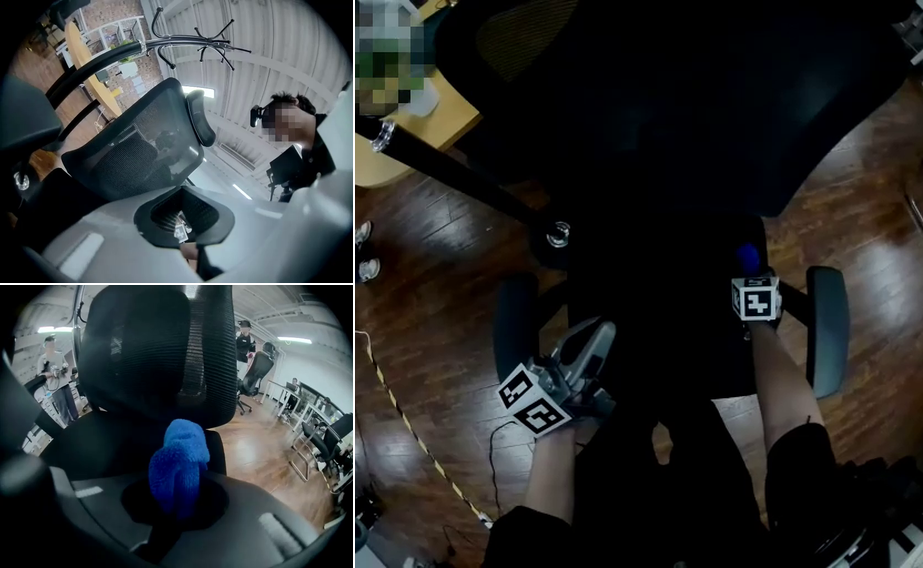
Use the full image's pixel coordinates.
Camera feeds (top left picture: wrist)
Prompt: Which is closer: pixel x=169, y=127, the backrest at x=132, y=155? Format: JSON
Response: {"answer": "backrest at x=132, y=155"}

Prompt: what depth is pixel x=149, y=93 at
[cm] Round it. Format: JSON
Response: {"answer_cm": 24}

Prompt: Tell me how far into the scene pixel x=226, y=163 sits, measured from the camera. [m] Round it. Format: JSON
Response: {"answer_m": 2.56}

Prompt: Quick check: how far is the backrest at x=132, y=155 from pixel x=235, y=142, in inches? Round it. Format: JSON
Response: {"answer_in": 103}

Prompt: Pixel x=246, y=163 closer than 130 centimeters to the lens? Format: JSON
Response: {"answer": false}

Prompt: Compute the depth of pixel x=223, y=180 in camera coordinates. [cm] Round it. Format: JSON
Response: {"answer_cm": 312}

